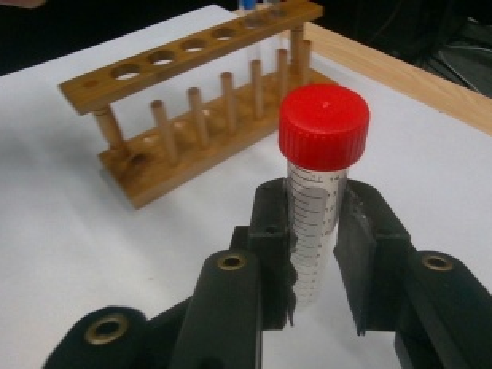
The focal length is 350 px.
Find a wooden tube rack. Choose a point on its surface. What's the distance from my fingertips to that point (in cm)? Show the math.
Where the fingertips would meet: pixel (307, 210), depth ~ 11.2 cm
Wooden tube rack: pixel (152, 161), depth ~ 29.2 cm
Forward = object depth - fingertip depth = 29.2 - 11.2 = 18.0 cm
Right of the fingertips ~ -11.7 cm
Down from the fingertips ~ -3.1 cm
Straight-line distance = sqrt(forward**2 + right**2 + down**2) = sqrt(18.0**2 + (-11.7)**2 + (-3.1)**2) = 21.7 cm
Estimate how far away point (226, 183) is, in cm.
29.5
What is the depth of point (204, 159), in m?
0.29
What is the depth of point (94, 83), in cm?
24.4
